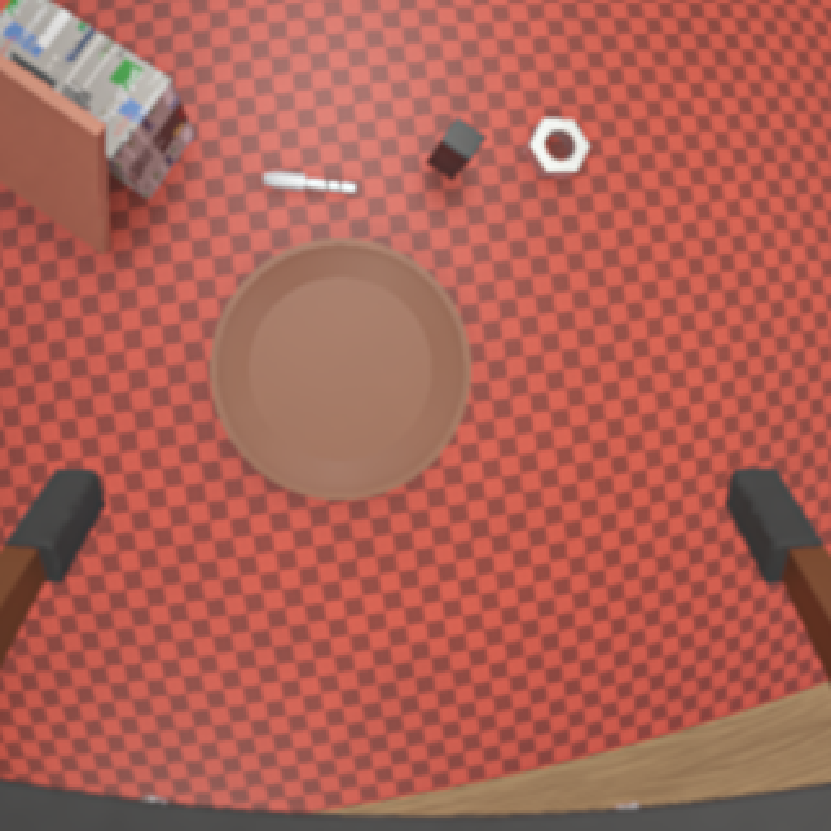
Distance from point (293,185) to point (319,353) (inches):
3.9
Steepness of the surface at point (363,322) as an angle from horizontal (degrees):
0
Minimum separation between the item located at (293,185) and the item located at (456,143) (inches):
1.7
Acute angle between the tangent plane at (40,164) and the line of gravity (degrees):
19
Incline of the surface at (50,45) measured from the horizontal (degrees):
0
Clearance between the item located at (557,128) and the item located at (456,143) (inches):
1.4
